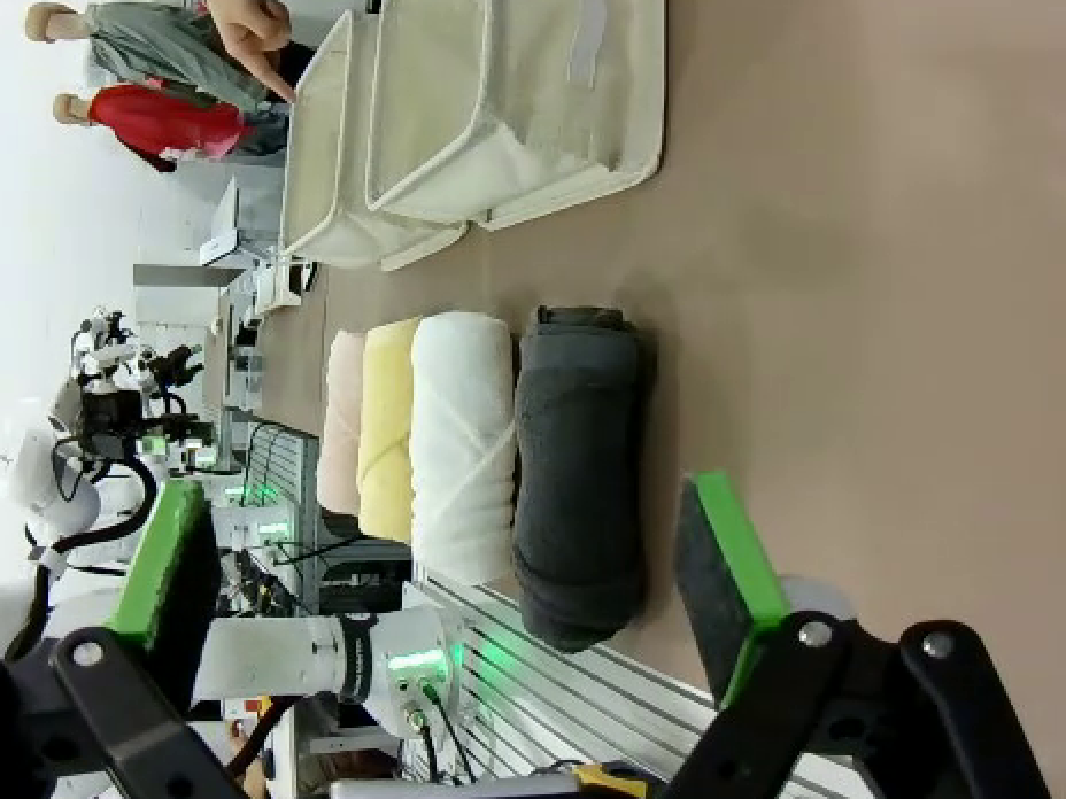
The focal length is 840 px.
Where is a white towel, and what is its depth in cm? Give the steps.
Pixel: (462, 441)
Opposite edges: (462, 313), (462, 582)
Span in the image = 582 - 313 = 269 px
Real span ≈ 21.3 cm
Depth = focal length * real span / span in the image = 840 * 21.3 / 269 = 66.5 cm
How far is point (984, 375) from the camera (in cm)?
29.4
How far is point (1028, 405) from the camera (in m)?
0.272
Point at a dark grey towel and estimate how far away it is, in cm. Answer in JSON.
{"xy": [580, 545], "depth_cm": 46.9}
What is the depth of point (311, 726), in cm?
211.8
